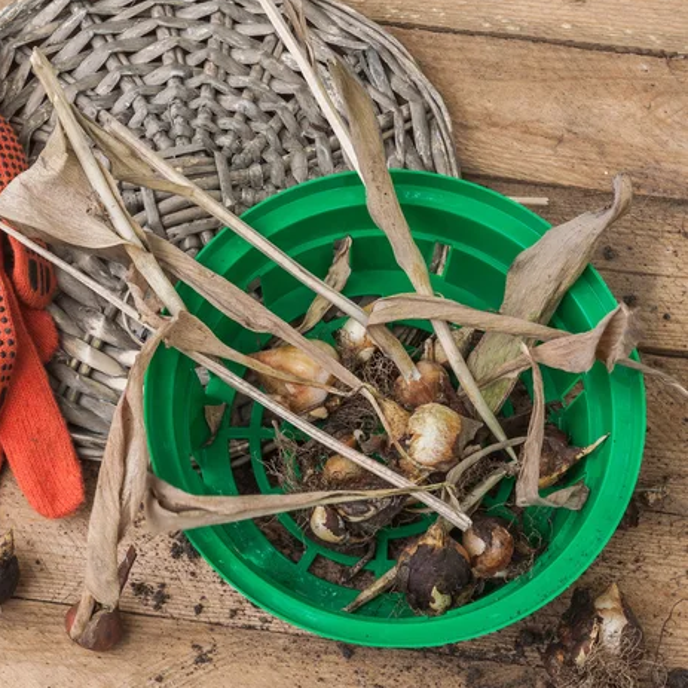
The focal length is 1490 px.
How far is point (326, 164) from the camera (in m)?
1.04
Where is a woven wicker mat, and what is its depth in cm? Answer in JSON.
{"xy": [190, 115], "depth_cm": 105.3}
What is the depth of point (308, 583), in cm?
100.2
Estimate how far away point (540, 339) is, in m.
0.92
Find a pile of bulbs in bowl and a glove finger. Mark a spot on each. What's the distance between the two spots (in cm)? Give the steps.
Pile of bulbs in bowl: at (415, 455), depth ≈ 90.9 cm
Glove finger: at (39, 437), depth ≈ 102.5 cm
Offset across the image ≈ 24.7 cm
Depth offset = 102.5 - 90.9 = 11.6 cm
Distance = √(offset across the image² + depth offset²) = √(24.7² + 11.6²) = 27.3 cm
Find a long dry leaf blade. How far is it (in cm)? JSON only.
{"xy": [398, 223], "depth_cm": 91.8}
